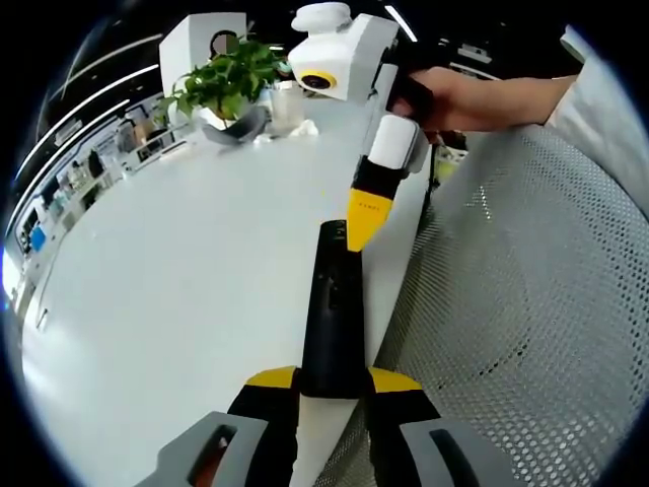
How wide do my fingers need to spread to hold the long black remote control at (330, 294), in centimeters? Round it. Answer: 4 centimeters
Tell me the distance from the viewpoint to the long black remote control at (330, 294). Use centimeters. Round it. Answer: 14 centimeters
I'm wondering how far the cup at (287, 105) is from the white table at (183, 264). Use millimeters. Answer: 449 millimeters
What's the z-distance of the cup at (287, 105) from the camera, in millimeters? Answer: 420 millimeters
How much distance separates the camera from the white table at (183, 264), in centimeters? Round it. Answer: 19 centimeters
